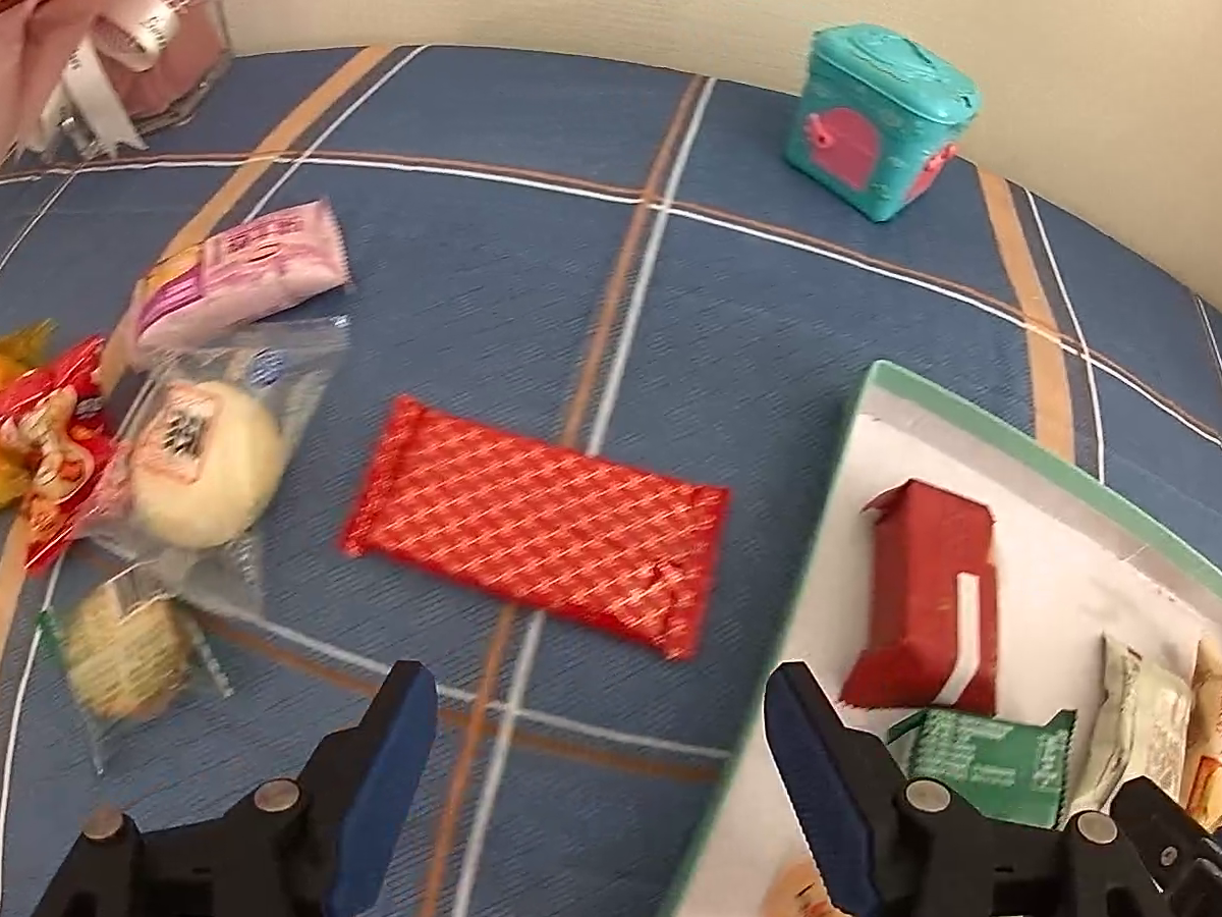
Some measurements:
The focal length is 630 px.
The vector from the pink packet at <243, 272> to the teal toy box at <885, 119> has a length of 28.6 cm.
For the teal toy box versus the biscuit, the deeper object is the teal toy box.
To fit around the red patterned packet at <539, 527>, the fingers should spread 5.4 cm.
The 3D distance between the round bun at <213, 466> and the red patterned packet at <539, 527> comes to 10.6 cm.
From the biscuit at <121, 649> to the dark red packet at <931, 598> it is 26.1 cm.
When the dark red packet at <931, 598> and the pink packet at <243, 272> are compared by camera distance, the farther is the pink packet.
